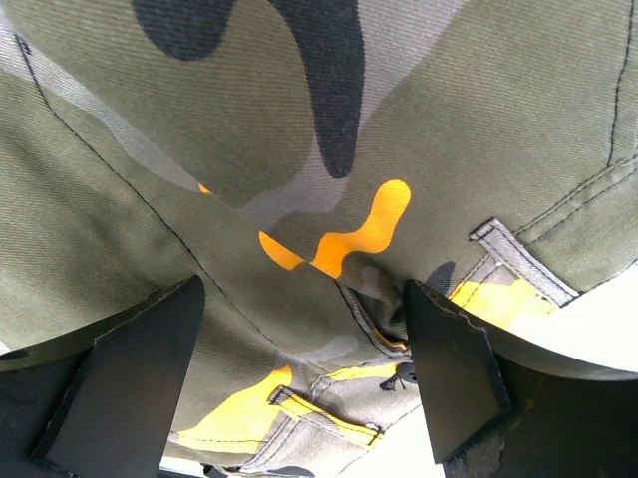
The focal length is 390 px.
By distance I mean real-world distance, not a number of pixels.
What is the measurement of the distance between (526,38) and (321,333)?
0.372 feet

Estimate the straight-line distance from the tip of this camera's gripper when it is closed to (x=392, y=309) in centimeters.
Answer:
3.5

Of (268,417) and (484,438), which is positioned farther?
(268,417)

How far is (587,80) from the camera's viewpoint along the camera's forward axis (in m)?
0.113

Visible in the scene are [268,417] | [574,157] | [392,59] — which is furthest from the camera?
[268,417]

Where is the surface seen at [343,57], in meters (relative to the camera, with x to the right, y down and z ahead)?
(0.006, -0.046, 0.096)

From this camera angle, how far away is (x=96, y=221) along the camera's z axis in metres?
0.127

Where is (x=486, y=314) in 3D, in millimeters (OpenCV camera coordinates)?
(65, 27, 151)

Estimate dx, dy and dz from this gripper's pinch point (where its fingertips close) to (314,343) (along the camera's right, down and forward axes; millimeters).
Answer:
(4, 21, 1)

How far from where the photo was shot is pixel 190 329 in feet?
0.443

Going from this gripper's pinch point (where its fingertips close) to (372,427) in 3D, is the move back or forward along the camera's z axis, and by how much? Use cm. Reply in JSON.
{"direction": "forward", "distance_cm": 3.5}

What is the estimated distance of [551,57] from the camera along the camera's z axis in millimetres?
108

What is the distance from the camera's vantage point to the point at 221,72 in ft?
0.288

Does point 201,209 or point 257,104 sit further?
point 201,209

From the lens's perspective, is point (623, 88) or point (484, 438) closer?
point (484, 438)

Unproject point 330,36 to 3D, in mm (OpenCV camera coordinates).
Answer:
(3, -49, 91)

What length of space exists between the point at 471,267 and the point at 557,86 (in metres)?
0.063

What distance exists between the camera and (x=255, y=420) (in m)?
0.177

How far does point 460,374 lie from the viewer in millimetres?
92

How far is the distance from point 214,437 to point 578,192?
7.14 inches

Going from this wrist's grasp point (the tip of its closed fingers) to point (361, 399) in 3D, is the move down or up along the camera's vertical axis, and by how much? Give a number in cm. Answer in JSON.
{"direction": "down", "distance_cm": 5.3}

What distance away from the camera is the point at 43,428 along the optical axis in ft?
0.211

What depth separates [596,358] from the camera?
0.177 meters

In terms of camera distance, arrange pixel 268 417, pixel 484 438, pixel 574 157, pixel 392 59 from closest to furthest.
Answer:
pixel 484 438 → pixel 392 59 → pixel 574 157 → pixel 268 417

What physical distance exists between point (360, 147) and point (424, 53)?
0.097 feet

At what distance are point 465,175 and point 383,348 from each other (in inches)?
2.81

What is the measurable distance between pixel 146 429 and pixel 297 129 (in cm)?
8.9
